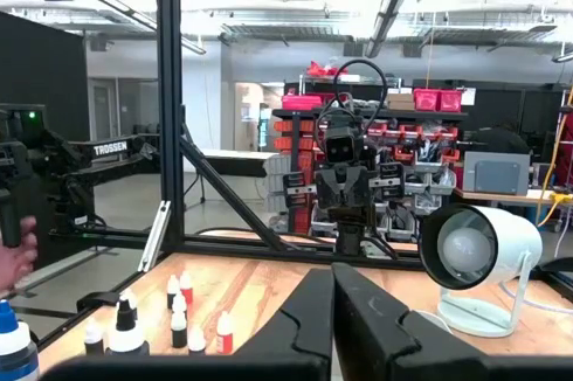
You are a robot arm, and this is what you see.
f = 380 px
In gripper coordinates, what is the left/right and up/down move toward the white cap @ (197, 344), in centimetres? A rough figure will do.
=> It's 12 centimetres to the left and 22 centimetres down in the gripper's frame.
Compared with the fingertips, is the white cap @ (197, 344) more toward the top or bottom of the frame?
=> The white cap @ (197, 344) is nearer the bottom of the frame than the fingertips.
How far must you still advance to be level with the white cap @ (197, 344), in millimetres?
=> Estimated 235 millimetres.
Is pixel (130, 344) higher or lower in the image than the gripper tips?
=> In the image, pixel (130, 344) appears lower than the gripper tips.
